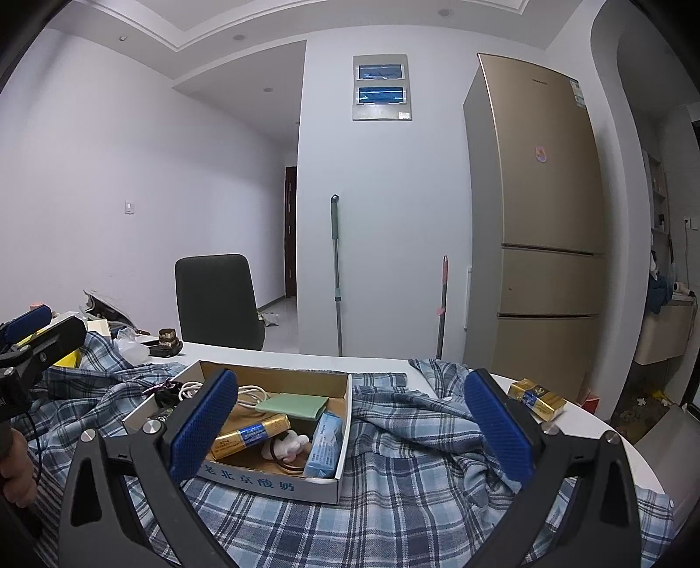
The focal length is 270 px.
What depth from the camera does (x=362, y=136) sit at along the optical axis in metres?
1.292

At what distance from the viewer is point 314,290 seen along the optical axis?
4.870 ft

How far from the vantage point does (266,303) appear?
3.689m

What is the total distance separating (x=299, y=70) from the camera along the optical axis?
5.418ft

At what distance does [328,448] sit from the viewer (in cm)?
20.5

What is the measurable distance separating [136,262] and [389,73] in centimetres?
212.2

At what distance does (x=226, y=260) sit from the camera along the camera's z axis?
1.056 meters

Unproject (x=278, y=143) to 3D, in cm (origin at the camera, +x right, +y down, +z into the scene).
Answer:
(-105.8, -225.5, 352.8)

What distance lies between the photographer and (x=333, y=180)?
1366 mm

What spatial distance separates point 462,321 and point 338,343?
70.7 cm

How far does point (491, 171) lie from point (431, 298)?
72.9 cm

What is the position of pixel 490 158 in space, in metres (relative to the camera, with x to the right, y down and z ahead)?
(0.554, -0.522, 0.854)

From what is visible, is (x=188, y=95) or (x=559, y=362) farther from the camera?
(x=188, y=95)

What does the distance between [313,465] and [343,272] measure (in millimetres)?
1280

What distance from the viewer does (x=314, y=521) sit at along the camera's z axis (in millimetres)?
161

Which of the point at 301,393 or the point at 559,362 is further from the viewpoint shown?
the point at 559,362

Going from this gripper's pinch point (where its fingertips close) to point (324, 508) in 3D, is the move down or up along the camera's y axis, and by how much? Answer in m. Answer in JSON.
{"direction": "down", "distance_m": 0.151}

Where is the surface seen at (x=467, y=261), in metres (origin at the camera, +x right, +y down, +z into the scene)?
(0.622, -0.158, 1.310)

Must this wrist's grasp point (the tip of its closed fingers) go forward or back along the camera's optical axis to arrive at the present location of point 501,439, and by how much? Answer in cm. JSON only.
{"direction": "back", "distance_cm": 5.8}

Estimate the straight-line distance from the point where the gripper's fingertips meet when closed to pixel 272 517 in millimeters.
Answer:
169

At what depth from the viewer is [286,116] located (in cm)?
261.3

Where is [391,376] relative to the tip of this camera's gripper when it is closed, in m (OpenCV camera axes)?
(0.068, 0.102, 0.292)

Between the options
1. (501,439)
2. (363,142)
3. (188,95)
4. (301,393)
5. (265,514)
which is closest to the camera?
(501,439)

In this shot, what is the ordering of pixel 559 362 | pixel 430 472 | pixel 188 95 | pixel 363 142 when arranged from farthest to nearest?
pixel 188 95
pixel 363 142
pixel 559 362
pixel 430 472

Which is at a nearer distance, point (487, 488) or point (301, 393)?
point (487, 488)

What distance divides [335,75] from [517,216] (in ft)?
4.327

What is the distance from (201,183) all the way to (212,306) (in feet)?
5.715
